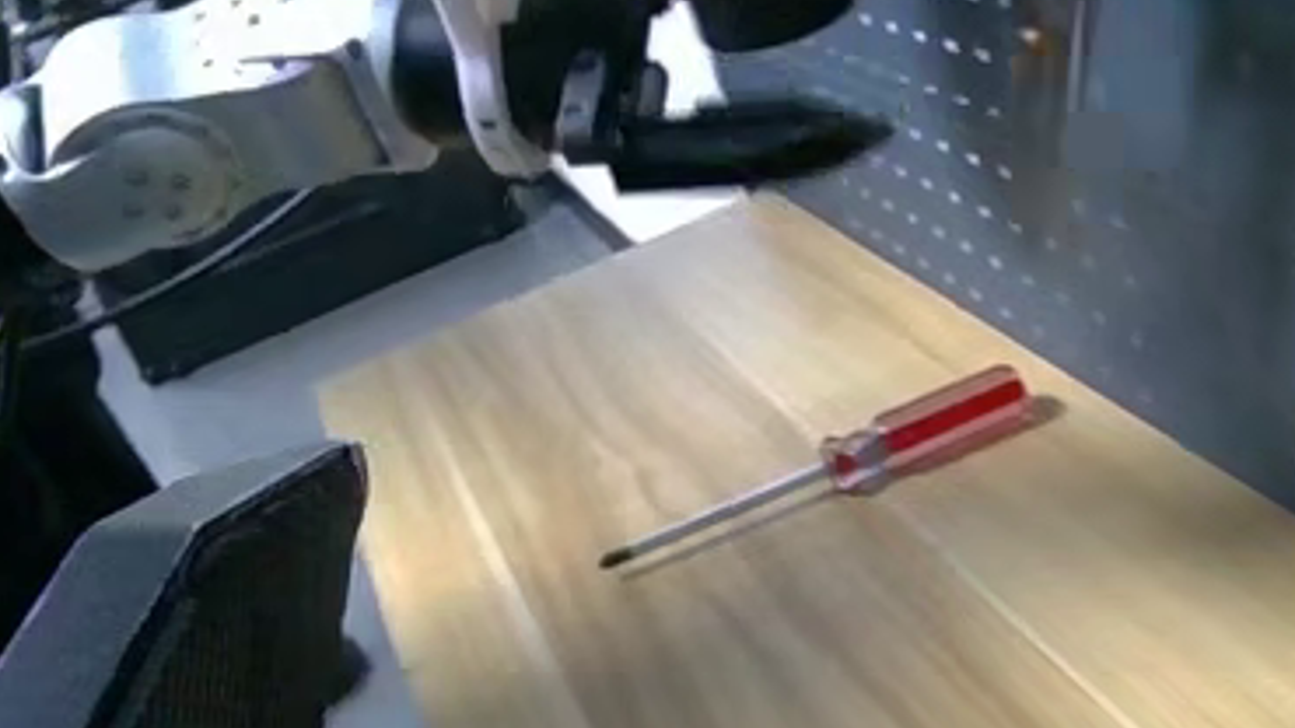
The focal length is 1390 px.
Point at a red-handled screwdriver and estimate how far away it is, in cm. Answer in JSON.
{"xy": [985, 407], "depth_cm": 55.6}
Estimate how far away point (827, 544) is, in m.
0.518
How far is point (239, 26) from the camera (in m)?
0.414
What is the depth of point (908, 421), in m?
0.553
